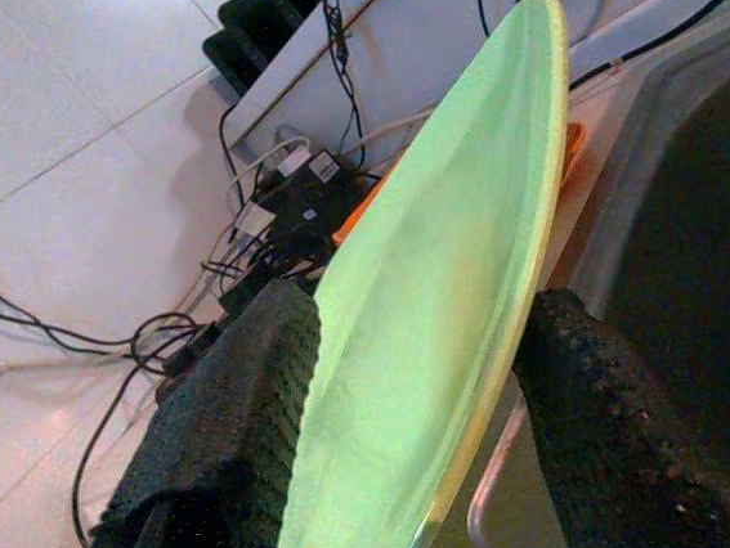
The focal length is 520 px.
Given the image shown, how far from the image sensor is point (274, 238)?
736 mm

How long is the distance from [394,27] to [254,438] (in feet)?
1.918

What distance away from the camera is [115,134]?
80.4 centimetres

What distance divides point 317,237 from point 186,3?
0.528 m

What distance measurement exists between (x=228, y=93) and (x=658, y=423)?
95.1cm

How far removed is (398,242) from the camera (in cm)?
22.8

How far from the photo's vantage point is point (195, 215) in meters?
0.847

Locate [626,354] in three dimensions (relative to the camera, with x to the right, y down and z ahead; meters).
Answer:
(0.036, 0.011, 0.071)

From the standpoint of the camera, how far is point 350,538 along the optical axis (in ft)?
0.487

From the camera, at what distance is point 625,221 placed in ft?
0.942

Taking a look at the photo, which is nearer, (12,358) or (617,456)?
(617,456)

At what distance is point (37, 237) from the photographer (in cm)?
72.1

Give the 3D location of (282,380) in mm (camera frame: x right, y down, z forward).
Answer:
(-12, 15, 74)

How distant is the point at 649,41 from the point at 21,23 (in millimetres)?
827

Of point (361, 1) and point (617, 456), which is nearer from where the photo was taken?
point (617, 456)

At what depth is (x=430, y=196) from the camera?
0.215 metres

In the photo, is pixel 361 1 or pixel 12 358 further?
pixel 12 358
